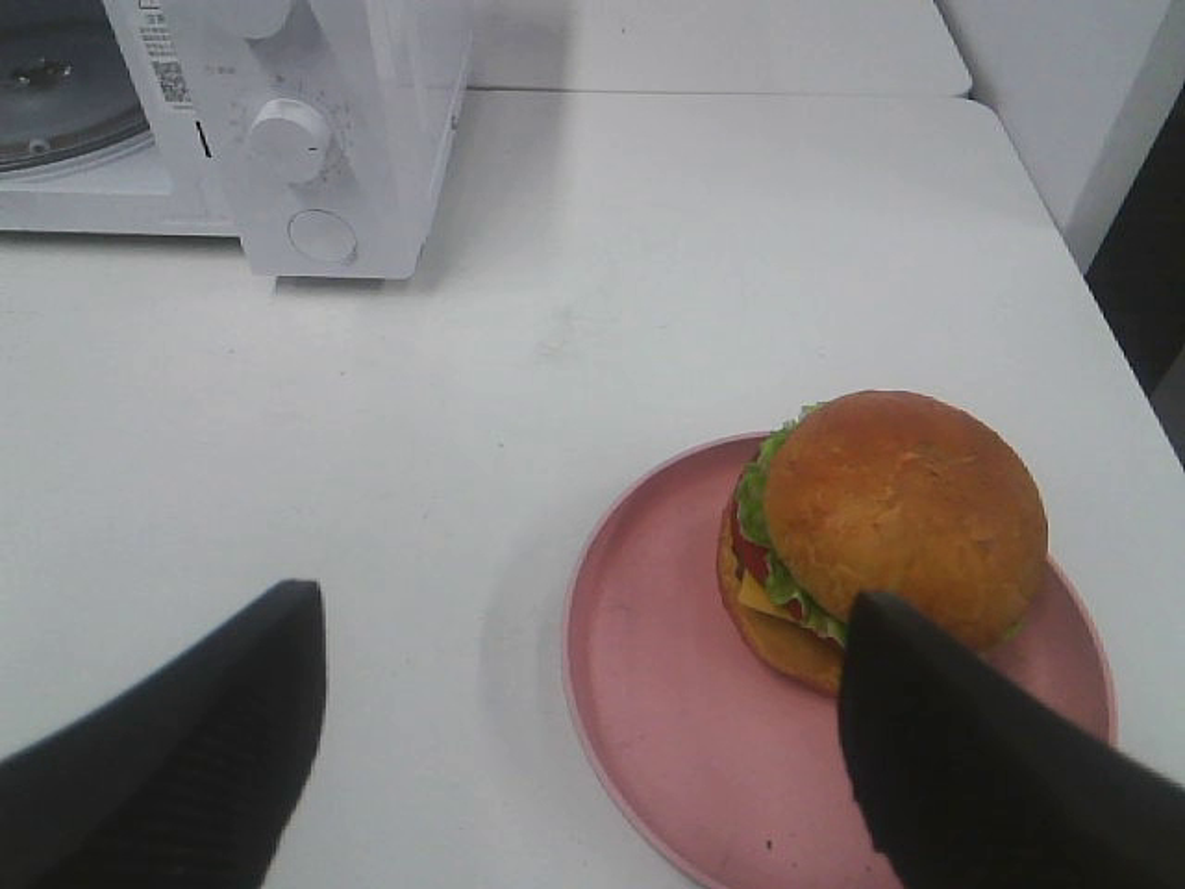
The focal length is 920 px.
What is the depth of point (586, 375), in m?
0.498
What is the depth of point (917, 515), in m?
0.308
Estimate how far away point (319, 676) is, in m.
0.115
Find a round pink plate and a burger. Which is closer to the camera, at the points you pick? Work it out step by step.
Round pink plate: pixel (648, 632), depth ≈ 38.5 cm
Burger: pixel (898, 510), depth ≈ 31.1 cm
Comparison: 31.1 < 38.5
Closer: burger
